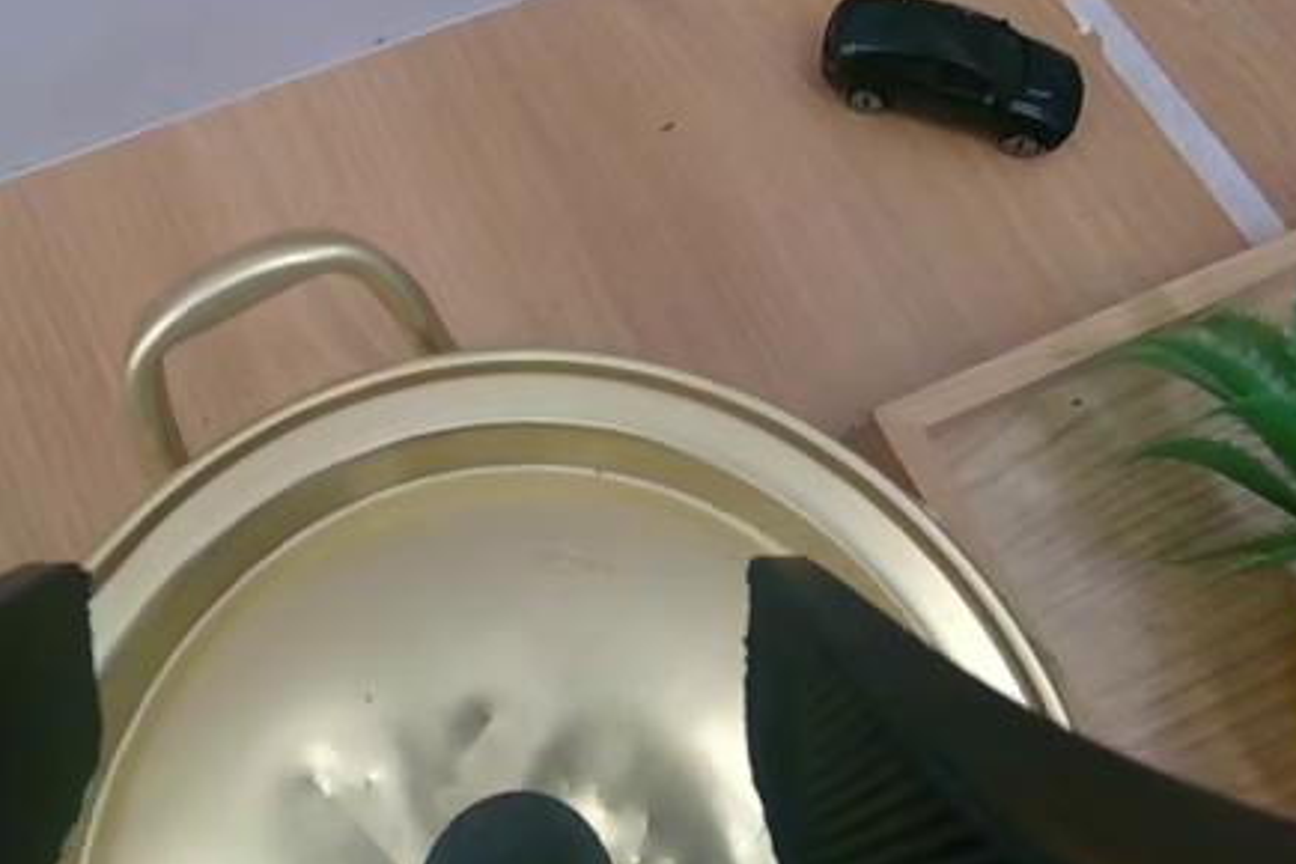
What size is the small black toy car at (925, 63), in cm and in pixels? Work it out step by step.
Actual span: about 6.8 cm
Opposite edges: (825, 34), (1080, 109)
Span in pixels = sqrt((1080 - 825)^2 + (109 - 34)^2) = 266 px
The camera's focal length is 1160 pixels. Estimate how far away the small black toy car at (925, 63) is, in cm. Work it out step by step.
Distance from the camera = focal length * actual span / span in pixels = 1160 * 6.8 / 266 = 29.7 cm
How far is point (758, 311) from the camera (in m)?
0.286
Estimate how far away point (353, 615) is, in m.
0.186
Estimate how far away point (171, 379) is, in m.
0.275
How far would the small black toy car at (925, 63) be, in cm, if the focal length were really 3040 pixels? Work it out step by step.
Distance from the camera = focal length * actual span / span in pixels = 3040 * 6.8 / 266 = 77.7 cm
